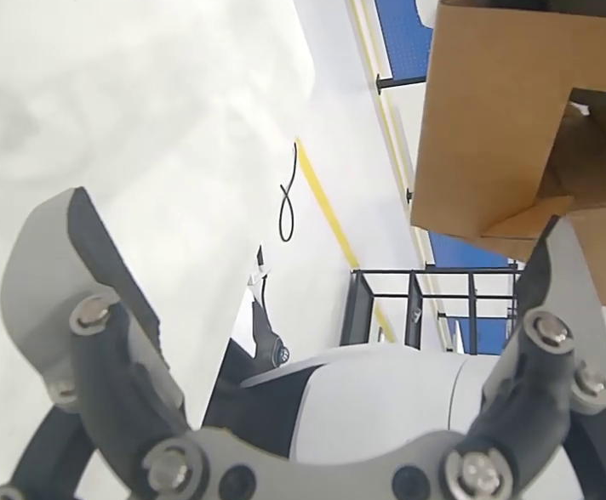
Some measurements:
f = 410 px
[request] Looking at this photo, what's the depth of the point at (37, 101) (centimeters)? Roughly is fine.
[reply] The camera is 23 centimeters from the point at (37, 101).
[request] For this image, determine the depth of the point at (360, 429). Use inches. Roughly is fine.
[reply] Its depth is about 19 inches.
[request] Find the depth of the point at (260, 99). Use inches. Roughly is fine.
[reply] Looks like 19 inches.
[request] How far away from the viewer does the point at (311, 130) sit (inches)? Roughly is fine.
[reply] Estimated at 83 inches.
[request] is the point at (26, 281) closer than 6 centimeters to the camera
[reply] no
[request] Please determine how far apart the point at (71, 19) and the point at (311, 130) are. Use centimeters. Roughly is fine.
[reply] It comes to 193 centimeters.
